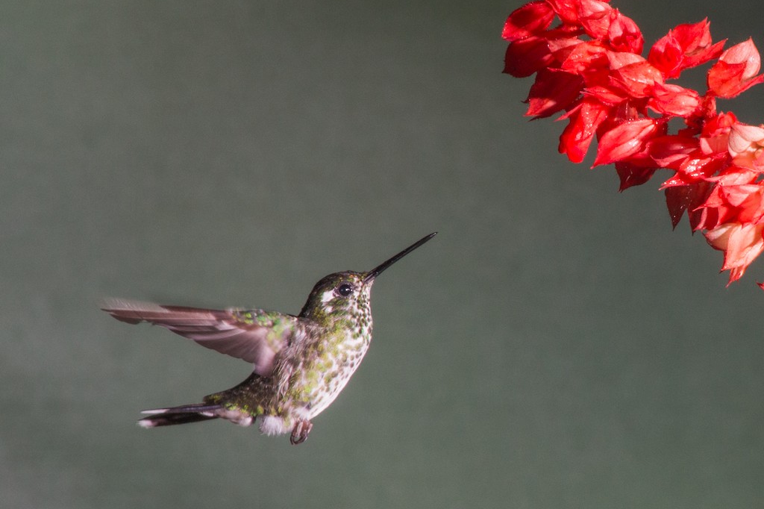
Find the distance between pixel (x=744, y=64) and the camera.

30.4 centimetres.

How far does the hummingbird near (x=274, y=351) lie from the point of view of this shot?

43.2 centimetres.

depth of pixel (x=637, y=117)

31.9 centimetres.

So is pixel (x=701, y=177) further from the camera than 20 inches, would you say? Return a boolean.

False

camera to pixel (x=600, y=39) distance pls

31.4 centimetres.

